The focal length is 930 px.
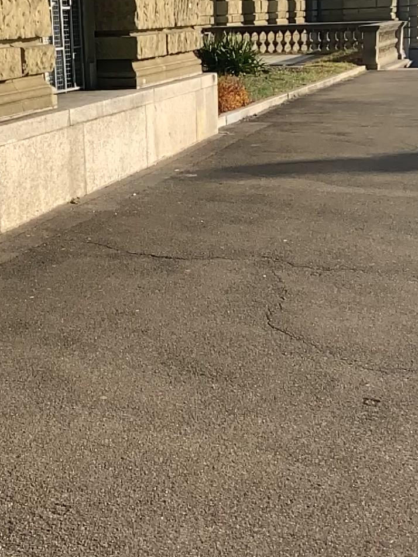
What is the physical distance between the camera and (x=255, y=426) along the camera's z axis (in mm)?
3444

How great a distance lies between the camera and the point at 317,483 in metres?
3.07

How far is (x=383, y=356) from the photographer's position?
13.5 ft

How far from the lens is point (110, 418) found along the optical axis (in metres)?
3.48

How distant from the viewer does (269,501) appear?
2955 millimetres
